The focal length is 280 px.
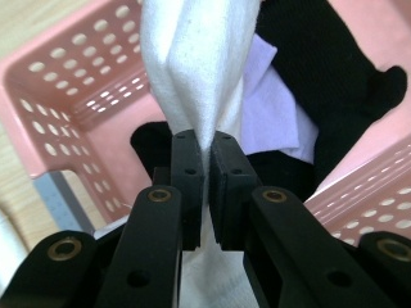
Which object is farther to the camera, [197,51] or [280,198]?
[197,51]

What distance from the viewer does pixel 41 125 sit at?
160 millimetres

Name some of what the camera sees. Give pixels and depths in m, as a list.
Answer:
- white sock (199, 82): 0.101 m

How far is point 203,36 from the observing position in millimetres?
98

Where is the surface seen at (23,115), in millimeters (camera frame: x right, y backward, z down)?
(-102, -147, -21)

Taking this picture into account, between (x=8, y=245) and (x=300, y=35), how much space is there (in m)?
0.28

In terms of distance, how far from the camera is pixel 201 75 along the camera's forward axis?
0.10 metres

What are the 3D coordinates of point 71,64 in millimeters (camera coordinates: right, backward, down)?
(-88, -176, -59)

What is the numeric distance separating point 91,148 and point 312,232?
192mm

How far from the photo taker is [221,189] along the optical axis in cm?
8.5

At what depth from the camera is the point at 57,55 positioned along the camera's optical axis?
16.2 cm

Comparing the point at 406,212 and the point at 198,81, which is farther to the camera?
the point at 406,212

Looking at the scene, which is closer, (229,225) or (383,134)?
(229,225)

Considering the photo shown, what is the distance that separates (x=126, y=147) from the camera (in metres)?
0.22

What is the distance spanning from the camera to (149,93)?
0.23 meters

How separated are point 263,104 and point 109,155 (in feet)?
0.42

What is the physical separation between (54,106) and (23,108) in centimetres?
4.1

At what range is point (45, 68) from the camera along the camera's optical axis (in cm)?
16.5
